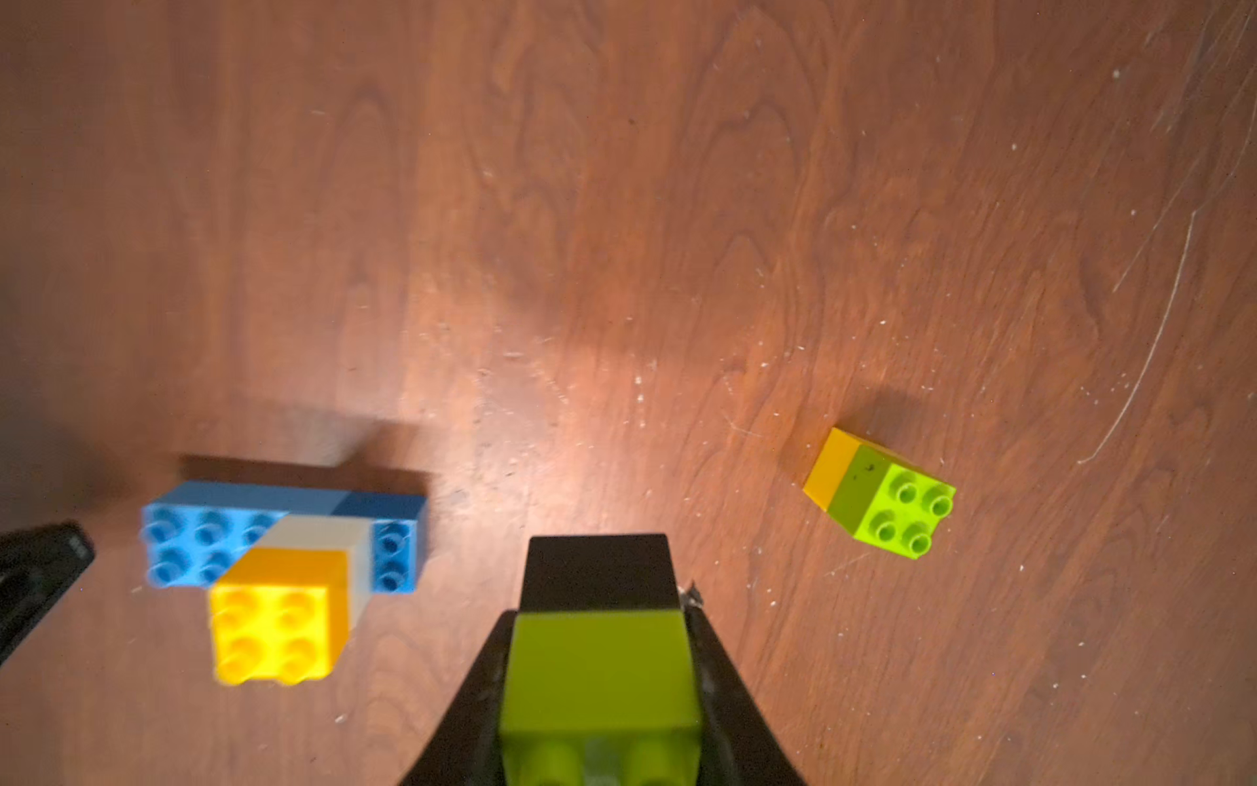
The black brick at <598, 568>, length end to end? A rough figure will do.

3 cm

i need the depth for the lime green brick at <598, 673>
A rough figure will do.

7 cm

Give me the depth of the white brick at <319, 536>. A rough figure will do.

15 cm

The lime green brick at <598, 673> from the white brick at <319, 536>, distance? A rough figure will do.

12 cm

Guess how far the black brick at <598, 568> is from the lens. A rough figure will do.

9 cm

